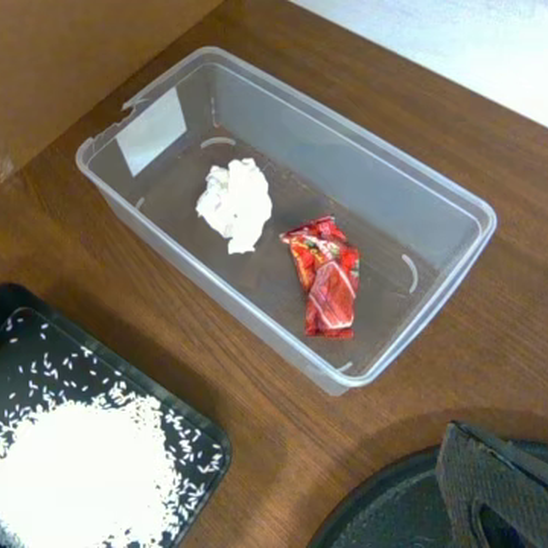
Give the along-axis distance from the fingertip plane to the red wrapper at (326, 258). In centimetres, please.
~33.1 centimetres
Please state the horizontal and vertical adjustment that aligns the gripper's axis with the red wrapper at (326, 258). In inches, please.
right by 4.2 inches, down by 4.2 inches
